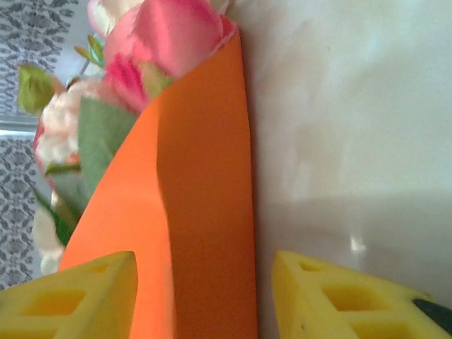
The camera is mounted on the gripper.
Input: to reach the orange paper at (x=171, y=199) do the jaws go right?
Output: No.
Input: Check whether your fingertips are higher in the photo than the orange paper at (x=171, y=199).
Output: No.
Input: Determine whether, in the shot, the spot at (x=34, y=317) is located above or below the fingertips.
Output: Below.
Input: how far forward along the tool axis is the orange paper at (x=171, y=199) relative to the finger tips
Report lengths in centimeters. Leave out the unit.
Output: 2.0
